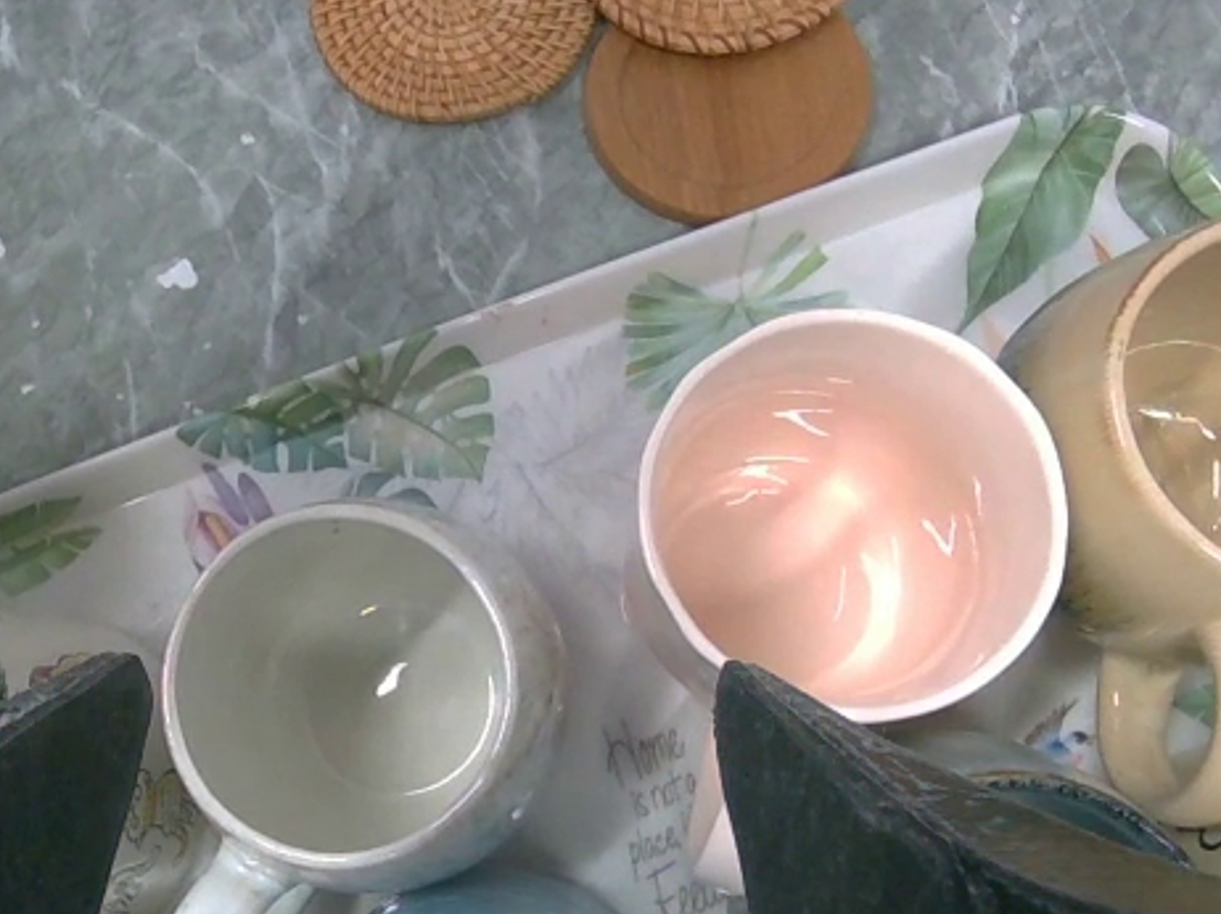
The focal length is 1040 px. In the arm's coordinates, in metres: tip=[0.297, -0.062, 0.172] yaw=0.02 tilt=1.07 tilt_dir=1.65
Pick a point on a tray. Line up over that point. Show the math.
Tray: pixel (508, 413)
Spot straight below the gripper: (514, 718)
Gap right in the image ~ -0.008 m
Gap up in the image ~ 0.096 m
Image right, in the arm's axes = (cos(yaw), sin(yaw)) = (cos(0.02), sin(0.02)) = (1.000, 0.020)
Image up, in the arm's axes = (-sin(yaw), cos(yaw)) = (-0.020, 1.000)
Move = gap right * image right + gap up * image up = -0.008 * (1.000, 0.020) + 0.096 * (-0.020, 1.000) = (-0.010, 0.096) m
New position = tip + move = (0.297, -0.062) + (-0.010, 0.096) = (0.287, 0.034) m
Distance to move = sqrt((-0.010)**2 + 0.096**2) = 0.097 m
Lined up already (within 0.02 m)? 0.097 >= 0.02, so no
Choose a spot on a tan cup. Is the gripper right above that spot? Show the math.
Tan cup: pixel (1166, 371)
Spot straight below the gripper: (514, 718)
Gap right in the image ~ 0.170 m
Gap up in the image ~ 0.095 m
Image right, in the arm's axes = (cos(yaw), sin(yaw)) = (cos(0.02), sin(0.02)) = (1.000, 0.020)
Image up, in the arm's axes = (-sin(yaw), cos(yaw)) = (-0.020, 1.000)
Move = gap right * image right + gap up * image up = 0.170 * (1.000, 0.020) + 0.095 * (-0.020, 1.000) = (0.168, 0.098) m
New position = tip + move = (0.297, -0.062) + (0.168, 0.098) = (0.465, 0.036) m
Distance to move = sqrt(0.168**2 + 0.098**2) = 0.194 m
Lined up (within 0.02 m)? 0.194 >= 0.02, so no
